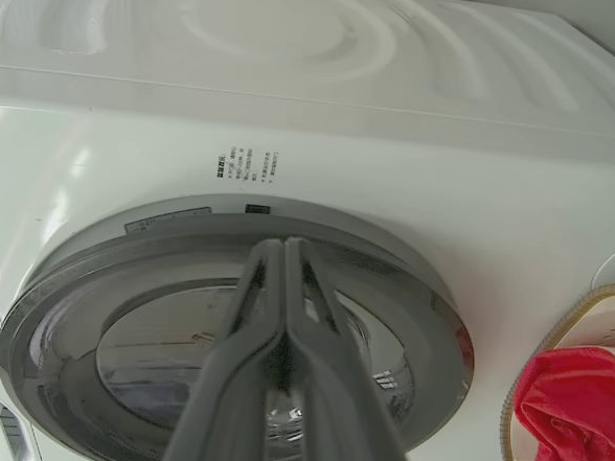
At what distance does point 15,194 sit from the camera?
401mm

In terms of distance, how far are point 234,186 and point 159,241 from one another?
0.073m

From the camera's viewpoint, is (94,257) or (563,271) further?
(563,271)

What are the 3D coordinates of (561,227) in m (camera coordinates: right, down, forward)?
(0.217, -0.003, 0.461)

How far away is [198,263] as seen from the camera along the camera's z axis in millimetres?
415

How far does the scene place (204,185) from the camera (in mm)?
407

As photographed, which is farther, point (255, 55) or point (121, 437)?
point (121, 437)

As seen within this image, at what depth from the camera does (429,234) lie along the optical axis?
0.456m

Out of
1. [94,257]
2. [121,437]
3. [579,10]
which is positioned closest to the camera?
[94,257]

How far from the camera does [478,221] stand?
0.450 meters

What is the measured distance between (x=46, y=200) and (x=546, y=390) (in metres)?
0.467

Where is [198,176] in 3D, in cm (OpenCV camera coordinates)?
(-8.8, -4.2, 40.0)

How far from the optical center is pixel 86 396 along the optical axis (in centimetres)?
55.7

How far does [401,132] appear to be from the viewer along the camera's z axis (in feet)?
1.309

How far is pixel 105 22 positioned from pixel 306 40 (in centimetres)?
19.9

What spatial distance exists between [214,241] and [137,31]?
0.224 metres

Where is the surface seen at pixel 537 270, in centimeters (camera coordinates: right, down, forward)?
(20.9, 3.6, 49.4)

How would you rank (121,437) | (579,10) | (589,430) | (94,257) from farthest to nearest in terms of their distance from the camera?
(579,10), (121,437), (589,430), (94,257)

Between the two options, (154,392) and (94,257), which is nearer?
(94,257)

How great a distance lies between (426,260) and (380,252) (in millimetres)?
55

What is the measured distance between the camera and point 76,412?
0.557 metres

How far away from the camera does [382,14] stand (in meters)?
0.612

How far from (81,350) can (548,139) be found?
47.5 cm
